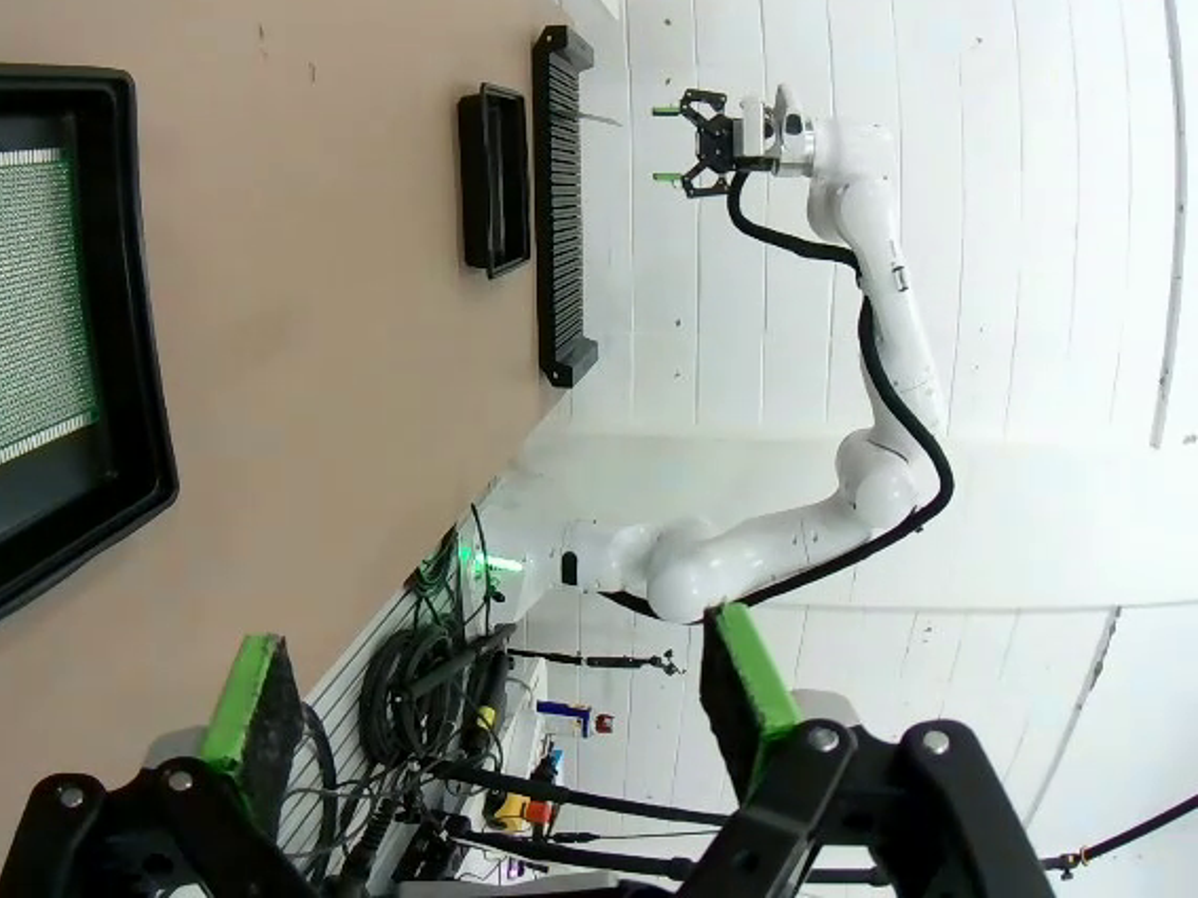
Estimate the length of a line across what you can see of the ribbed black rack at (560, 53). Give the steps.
Physical span ≈ 48.2 cm
Edges: (562, 26), (567, 387)
Span in pixels = √((567 − 562)² + (387 − 26)²) = 361 px
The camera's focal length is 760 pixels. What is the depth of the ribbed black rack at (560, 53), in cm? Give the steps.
Depth = focal length × physical span / span in pixels = 760 × 48.2 / 361 = 101.5 cm
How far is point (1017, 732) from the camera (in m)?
2.162
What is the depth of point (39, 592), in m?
0.236
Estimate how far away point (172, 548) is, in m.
0.355
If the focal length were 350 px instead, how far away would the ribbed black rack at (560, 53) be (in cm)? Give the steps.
Depth = focal length × physical span / span in pixels = 350 × 48.2 / 361 = 46.7 cm
